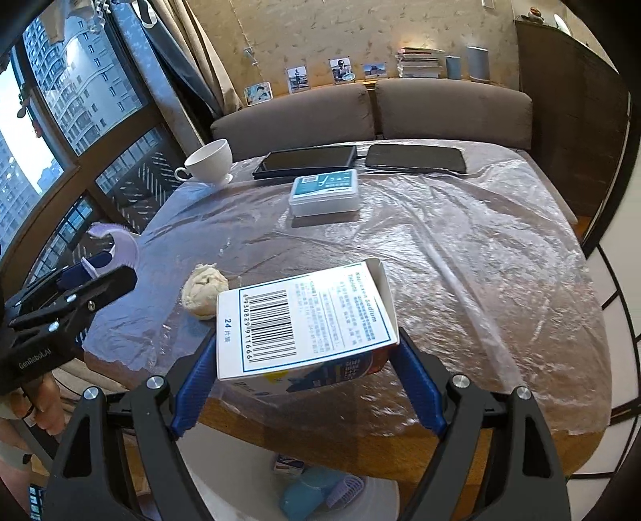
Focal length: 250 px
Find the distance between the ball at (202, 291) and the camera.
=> 223 millimeters
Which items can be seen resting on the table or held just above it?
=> cup, two dark flat devices, small plastic case, cream ball, cardboard box
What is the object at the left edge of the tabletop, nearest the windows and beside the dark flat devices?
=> a white cup
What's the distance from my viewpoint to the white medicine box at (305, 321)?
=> 102 millimeters
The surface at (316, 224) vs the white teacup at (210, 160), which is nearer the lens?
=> The surface at (316, 224)
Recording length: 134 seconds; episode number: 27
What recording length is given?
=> 134 seconds
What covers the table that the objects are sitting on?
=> The table is covered with a clear, wrinkled plastic sheet.
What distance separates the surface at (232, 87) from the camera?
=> 1154 millimeters
